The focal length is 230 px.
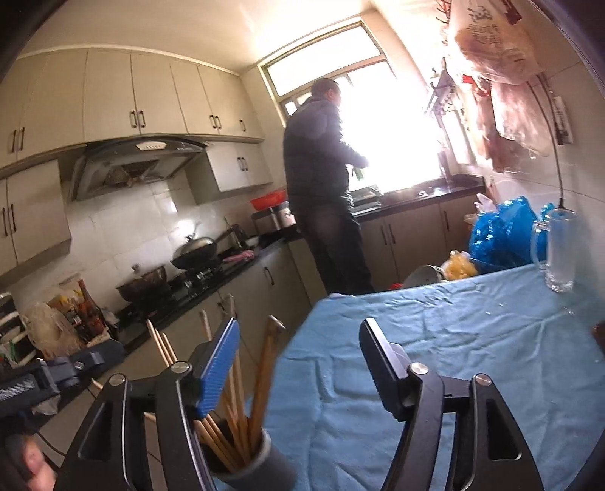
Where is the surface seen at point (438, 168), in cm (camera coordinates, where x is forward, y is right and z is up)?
(148.3, 110.2, 72.8)

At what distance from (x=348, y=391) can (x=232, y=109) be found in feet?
6.901

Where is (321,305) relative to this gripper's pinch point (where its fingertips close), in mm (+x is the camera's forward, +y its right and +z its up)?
(472, 59, -81)

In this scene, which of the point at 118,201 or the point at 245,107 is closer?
the point at 118,201

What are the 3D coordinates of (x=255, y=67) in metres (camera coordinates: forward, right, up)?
(1.706, -0.436, 1.961)

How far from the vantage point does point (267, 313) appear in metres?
1.354

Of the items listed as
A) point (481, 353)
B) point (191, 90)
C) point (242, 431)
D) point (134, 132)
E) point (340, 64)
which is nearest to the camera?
point (242, 431)

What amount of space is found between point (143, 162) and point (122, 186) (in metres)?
0.305

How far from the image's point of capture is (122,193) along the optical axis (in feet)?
3.678

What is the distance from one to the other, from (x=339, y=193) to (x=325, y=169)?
15.0 cm

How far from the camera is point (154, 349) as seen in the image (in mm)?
720

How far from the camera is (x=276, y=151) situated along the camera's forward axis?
78.87 inches

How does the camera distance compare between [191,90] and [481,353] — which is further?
[191,90]

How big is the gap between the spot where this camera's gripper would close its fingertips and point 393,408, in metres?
0.075

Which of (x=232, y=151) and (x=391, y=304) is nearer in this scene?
(x=391, y=304)

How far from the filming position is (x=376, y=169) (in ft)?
5.852

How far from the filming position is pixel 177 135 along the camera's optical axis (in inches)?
42.48

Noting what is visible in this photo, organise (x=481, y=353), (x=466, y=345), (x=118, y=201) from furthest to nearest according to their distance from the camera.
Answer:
(x=118, y=201) → (x=466, y=345) → (x=481, y=353)

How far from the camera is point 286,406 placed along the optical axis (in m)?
0.312

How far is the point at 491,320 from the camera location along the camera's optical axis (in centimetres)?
29.2

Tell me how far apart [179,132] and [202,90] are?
56.4 centimetres

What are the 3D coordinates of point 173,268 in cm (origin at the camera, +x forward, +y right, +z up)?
(140.7, -84.1, -5.3)

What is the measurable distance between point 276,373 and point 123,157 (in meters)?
1.113

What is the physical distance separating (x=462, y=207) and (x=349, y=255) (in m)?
0.758

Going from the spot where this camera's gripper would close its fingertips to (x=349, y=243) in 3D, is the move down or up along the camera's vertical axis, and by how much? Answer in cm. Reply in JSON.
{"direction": "up", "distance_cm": 12.9}

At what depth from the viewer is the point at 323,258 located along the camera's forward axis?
4.484 feet

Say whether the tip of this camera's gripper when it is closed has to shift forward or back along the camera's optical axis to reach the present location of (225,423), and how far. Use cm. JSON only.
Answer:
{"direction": "forward", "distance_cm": 6.7}
